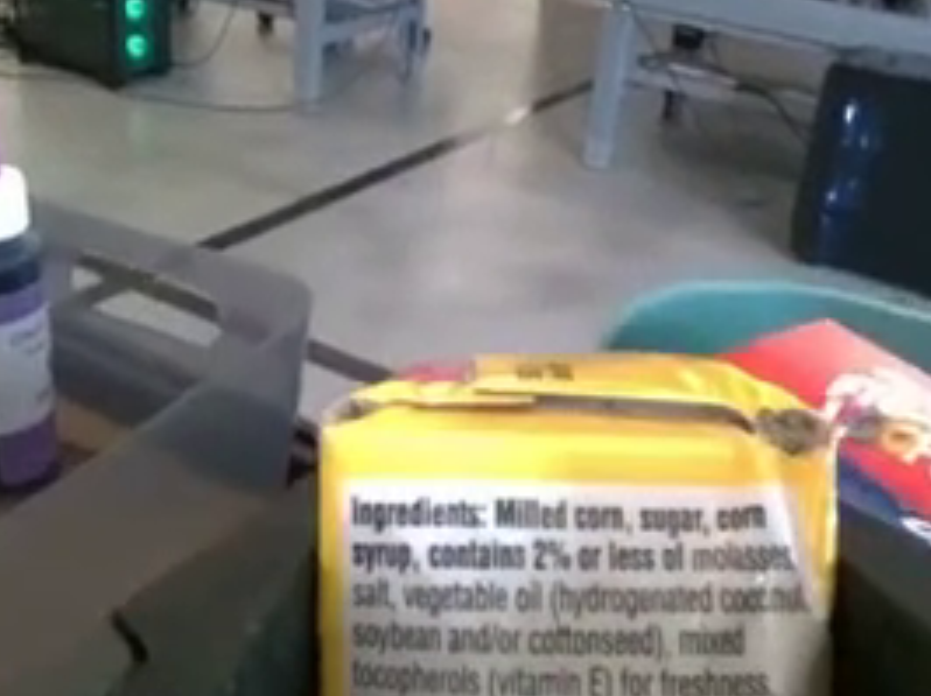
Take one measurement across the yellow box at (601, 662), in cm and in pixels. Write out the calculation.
Actual size: about 3.7 cm
Opposite edges: (323, 662), (824, 662)
Apparent size = 824 - 323 = 501 px
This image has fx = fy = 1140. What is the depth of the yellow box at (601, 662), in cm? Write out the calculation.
Distance = focal length * actual size / apparent size = 1140 * 3.7 / 501 = 8.4 cm
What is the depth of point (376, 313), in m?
2.343
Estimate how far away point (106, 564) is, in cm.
26.1
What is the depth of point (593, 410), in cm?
8.7
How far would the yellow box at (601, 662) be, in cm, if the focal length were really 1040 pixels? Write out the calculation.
Distance = focal length * actual size / apparent size = 1040 * 3.7 / 501 = 7.7 cm
